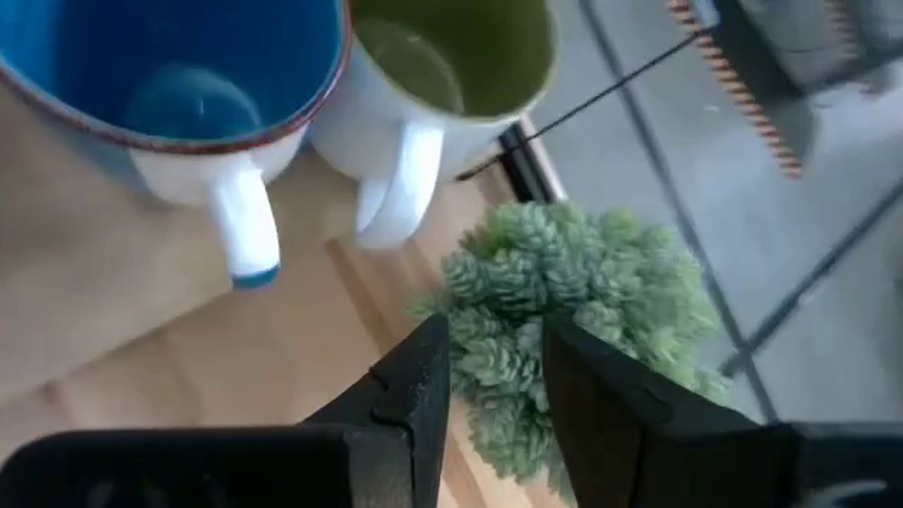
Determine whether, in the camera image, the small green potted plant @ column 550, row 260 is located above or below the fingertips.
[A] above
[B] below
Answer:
A
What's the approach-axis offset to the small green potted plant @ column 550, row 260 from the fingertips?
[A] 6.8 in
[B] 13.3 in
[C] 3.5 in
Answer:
C
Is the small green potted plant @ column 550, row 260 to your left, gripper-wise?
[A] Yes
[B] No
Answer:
B
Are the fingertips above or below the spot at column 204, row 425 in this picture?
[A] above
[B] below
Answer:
A
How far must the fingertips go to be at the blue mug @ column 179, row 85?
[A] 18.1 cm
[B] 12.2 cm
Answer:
A
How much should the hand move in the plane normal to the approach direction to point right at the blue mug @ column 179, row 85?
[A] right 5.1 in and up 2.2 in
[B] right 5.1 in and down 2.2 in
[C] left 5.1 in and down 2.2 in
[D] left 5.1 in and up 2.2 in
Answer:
D
